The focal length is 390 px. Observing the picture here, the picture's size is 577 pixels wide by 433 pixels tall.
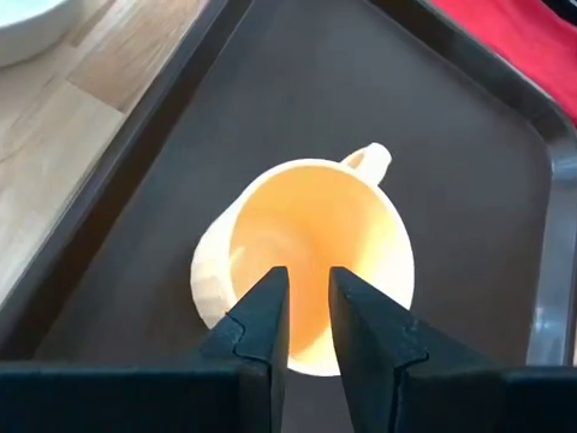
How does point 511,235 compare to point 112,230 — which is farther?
point 511,235

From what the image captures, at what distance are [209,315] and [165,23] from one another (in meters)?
0.192

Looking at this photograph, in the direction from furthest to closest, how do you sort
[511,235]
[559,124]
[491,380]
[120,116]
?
1. [559,124]
2. [511,235]
3. [120,116]
4. [491,380]

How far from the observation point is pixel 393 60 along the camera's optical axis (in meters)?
0.331

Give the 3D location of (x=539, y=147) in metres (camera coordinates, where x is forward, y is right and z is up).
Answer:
(0.382, 0.243, 0.067)

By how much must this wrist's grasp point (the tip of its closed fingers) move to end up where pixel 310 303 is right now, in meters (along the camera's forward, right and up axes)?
(0.113, 0.005, -0.030)

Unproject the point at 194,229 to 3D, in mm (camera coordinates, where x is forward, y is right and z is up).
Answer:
(230, -56, -8)

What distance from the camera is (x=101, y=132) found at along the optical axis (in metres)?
0.223

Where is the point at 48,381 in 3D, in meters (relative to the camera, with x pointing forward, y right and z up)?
(0.033, -0.021, -0.015)

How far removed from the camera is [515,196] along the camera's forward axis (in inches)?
13.80

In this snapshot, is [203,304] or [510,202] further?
[510,202]

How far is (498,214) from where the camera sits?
33.6 centimetres

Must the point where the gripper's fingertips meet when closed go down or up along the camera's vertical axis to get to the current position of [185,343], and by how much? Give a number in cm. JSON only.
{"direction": "down", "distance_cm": 5.0}

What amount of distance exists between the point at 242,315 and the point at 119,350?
0.156 metres

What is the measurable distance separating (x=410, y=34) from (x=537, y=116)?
150 millimetres

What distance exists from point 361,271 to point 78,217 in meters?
0.142

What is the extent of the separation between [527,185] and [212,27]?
1.001 ft

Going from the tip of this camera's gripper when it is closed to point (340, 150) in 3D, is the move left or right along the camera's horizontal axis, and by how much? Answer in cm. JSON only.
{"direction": "right", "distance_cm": 3.1}

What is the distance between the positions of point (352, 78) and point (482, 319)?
0.696 ft

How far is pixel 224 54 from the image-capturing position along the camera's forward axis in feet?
0.876

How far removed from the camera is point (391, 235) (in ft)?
0.583

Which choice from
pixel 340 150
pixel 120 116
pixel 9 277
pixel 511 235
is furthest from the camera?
pixel 511 235

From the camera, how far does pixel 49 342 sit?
0.187 m

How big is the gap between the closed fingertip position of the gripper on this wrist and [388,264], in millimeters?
79

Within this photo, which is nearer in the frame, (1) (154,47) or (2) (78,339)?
(2) (78,339)

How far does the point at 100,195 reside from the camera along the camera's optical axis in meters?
0.197

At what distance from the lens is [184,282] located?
22.0 cm
